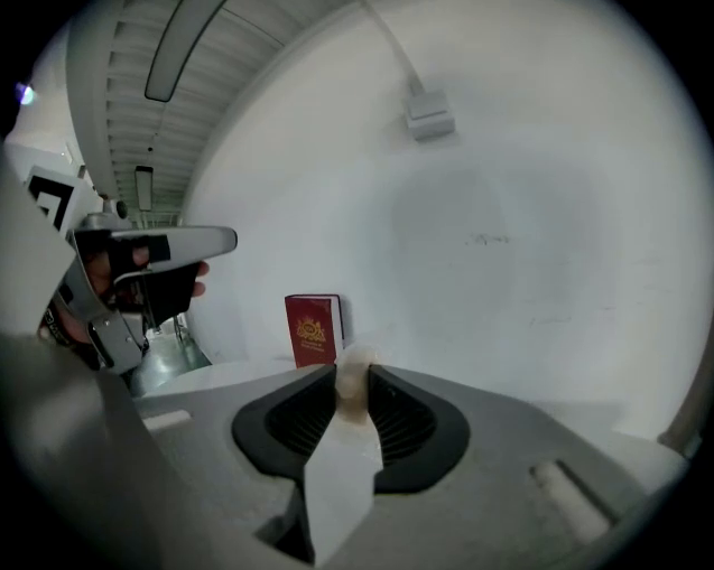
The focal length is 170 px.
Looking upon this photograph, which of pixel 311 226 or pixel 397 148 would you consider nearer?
pixel 397 148

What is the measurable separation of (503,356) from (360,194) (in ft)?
1.46

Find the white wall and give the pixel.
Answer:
(537, 201)

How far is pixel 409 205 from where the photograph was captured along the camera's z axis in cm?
30.3

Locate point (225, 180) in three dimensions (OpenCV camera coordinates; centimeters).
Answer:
(-74.1, -59.1, 72.3)

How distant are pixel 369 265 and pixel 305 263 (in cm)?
19.7

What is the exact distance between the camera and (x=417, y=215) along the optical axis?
0.983 feet

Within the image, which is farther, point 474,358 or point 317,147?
point 317,147

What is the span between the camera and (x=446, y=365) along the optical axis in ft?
1.03

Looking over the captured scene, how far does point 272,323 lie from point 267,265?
21.8 centimetres

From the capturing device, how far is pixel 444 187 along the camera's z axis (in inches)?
10.45

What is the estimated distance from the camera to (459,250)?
0.27 m

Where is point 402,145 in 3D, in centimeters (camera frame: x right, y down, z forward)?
(9.6, -28.7, 28.4)

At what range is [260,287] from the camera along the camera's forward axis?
2.000 feet

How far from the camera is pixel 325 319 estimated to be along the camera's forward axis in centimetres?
37.5

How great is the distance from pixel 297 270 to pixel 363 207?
26.4cm

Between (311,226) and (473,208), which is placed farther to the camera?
(311,226)

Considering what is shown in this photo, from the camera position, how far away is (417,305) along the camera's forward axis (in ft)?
1.08
